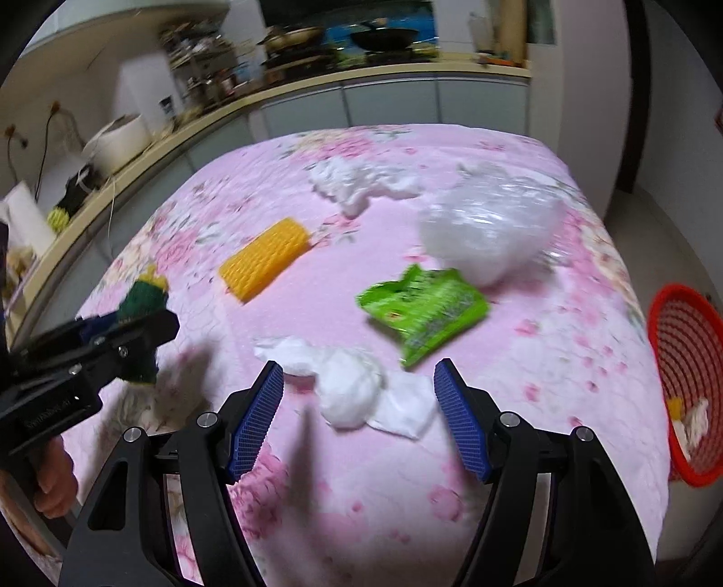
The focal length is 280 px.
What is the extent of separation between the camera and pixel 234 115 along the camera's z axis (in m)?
0.879

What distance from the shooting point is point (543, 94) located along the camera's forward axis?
0.614m

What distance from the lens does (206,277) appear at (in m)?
0.235

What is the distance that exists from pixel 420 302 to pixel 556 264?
0.383 ft

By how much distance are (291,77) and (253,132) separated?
0.319 metres

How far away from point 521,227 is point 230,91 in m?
1.565

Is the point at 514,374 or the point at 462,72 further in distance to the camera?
the point at 462,72

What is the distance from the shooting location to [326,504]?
104 mm

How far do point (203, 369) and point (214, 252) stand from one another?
5.48 inches

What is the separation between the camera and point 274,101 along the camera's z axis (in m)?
0.910

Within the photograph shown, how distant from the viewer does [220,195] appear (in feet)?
1.155

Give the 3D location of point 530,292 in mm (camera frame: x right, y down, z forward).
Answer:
(113, -3, 158)

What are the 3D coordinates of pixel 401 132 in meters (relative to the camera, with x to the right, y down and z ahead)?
(0.066, -0.256, 0.375)

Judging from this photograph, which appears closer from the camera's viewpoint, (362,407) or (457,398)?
(457,398)

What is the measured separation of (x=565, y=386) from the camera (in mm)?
113

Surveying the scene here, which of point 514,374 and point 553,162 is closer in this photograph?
point 514,374

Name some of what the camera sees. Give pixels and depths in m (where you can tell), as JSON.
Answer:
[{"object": "red basket", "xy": [683, 343]}, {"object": "green wrapper", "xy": [425, 312], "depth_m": 0.140}, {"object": "crumpled tissue", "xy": [348, 389], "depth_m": 0.123}]

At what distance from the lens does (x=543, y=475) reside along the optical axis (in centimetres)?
8.9
